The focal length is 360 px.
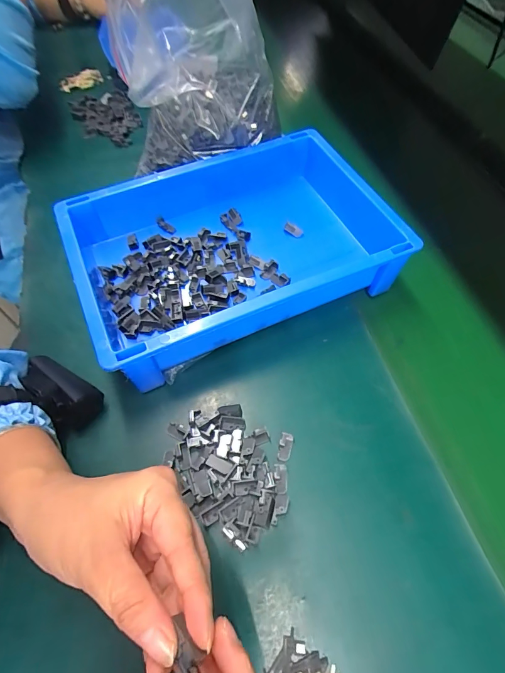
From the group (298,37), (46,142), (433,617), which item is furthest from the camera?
(298,37)

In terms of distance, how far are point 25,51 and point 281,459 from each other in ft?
1.927

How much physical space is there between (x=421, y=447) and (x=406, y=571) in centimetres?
9.3

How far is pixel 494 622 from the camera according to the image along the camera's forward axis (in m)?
0.231

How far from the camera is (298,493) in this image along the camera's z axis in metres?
0.290

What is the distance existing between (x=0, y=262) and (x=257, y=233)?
0.547 metres

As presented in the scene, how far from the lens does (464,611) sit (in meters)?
0.237

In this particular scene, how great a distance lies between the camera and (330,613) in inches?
9.74

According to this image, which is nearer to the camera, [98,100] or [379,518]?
[379,518]

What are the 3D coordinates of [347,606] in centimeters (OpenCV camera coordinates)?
(6.6, 18.9, 24.9)

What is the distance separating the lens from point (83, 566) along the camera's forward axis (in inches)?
6.44

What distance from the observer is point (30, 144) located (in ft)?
1.729

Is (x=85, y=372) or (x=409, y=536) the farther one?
(x=85, y=372)

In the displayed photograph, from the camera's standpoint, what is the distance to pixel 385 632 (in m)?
0.239

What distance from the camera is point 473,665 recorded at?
0.224 meters

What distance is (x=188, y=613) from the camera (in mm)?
164

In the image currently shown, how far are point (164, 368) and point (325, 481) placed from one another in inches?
6.76

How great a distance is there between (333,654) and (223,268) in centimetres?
33.3

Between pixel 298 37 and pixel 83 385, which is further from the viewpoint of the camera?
pixel 298 37

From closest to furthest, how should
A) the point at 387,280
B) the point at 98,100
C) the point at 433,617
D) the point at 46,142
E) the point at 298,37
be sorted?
the point at 433,617
the point at 387,280
the point at 46,142
the point at 98,100
the point at 298,37

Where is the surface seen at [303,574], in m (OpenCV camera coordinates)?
(0.038, 0.174, 0.261)

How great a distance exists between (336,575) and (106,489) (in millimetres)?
180

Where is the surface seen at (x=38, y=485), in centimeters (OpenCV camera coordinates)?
(-12.0, 8.4, 19.9)
